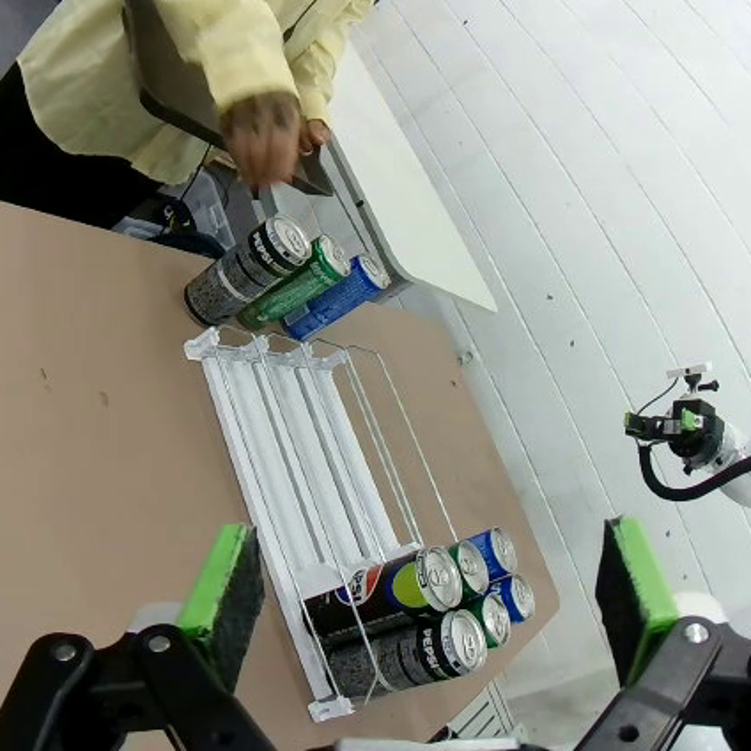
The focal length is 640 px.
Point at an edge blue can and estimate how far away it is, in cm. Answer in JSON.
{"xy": [365, 282], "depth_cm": 73.3}
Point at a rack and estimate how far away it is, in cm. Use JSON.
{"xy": [294, 410], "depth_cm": 70.2}
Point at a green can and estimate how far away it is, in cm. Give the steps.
Pixel: (326, 264)
Endpoints: (257, 329), (341, 248)
Span in the image = √((341 − 257)² + (329 − 248)²) = 117 px
Actual span ≈ 13.3 cm
Depth = focal length × actual span ÷ span in the image = 640 × 13.3 ÷ 117 = 72.8 cm
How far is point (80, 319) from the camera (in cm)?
53.3
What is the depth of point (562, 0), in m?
2.19
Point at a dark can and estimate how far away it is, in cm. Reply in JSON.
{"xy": [417, 583], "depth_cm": 47.6}
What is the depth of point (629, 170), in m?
1.94
